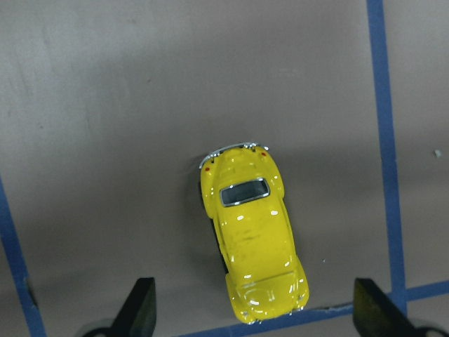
How deep is the car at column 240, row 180 relative to the fingertips, in the gripper's pointing direction? Answer in a sentence.
=> The remaining forward travel before the fingers are even with the car is 0.020 m.
Looking at the image, how far left or right of the fingertips is the car? Answer in a sentence.
=> Relative to the jaws, the side-to-side position of the car is 0.005 m left.
wrist camera vertical offset from the tool axis to the car
Answer in a sentence.
=> Seen from the wrist camera, the car sits off the gripper axis vertically, at 0.050 m up.
